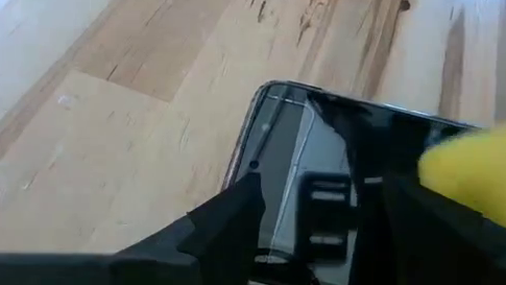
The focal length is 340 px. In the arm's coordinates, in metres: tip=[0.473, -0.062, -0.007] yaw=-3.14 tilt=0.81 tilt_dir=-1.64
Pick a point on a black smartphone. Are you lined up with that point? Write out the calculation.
Black smartphone: pixel (300, 147)
Going straight down, the gripper lands at: (324, 194)
Gap right in the image ≈ -0.008 m
Gap up in the image ≈ 0.015 m
Image right, in the arm's axes = (cos(yaw), sin(yaw)) = (cos(-3.14), sin(-3.14)) = (-1.000, -0.002)
Image up, in the arm's axes = (-sin(yaw), cos(yaw)) = (0.002, -1.000)
Move = gap right * image right + gap up * image up = -0.008 * (-1.000, -0.002) + 0.015 * (0.002, -1.000) = (0.008, -0.015) m
Target = tip + move = (0.473, -0.062) + (0.008, -0.015) = (0.481, -0.077) m
Distance to move = sqrt(0.008^2 + (-0.015)^2) = 0.017 m
Lined up (within 0.02 m)? 0.017 < 0.02, so yes
